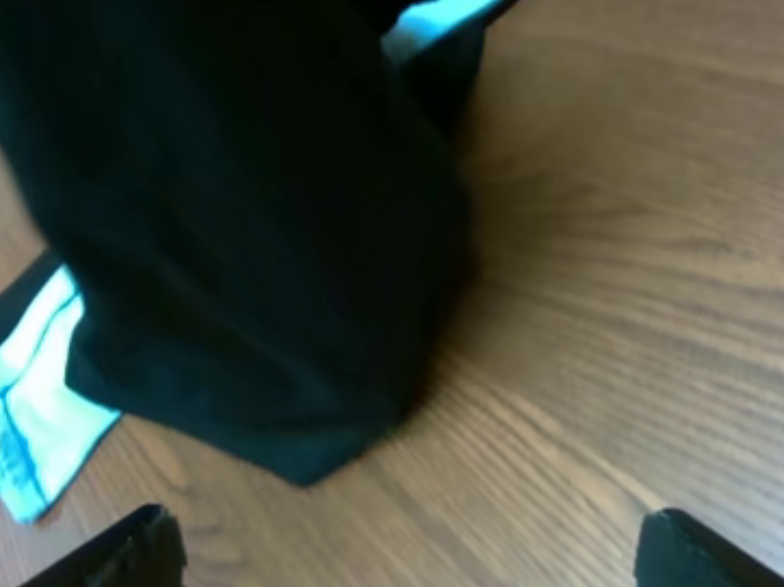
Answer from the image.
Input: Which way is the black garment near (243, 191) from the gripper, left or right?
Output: left
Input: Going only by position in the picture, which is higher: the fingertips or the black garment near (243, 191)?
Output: the black garment near (243, 191)
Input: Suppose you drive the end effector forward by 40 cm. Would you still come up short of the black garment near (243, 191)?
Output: no
